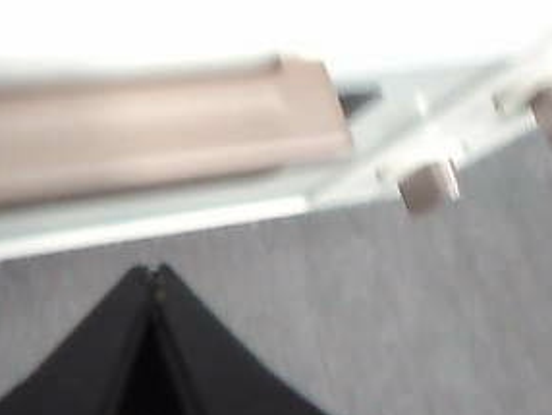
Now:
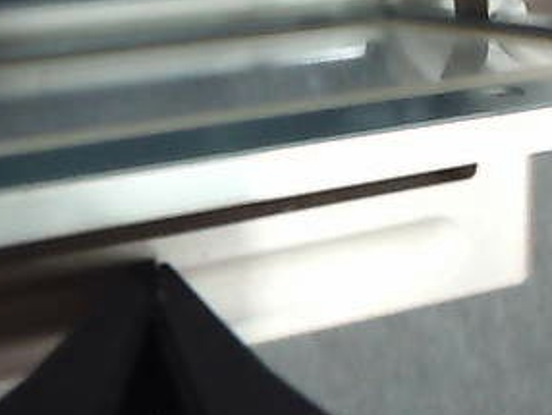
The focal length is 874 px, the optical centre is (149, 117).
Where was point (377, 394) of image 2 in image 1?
out of view
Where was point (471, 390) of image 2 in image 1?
out of view
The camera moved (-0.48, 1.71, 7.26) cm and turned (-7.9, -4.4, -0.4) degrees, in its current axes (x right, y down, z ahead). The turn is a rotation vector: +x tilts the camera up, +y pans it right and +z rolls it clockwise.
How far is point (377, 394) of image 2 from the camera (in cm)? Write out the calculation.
In image 1: out of view, so can't triangulate
Depth ≈ 30.9 cm
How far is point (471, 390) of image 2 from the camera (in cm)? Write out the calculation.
In image 1: out of view, so can't triangulate
Depth ≈ 31.9 cm
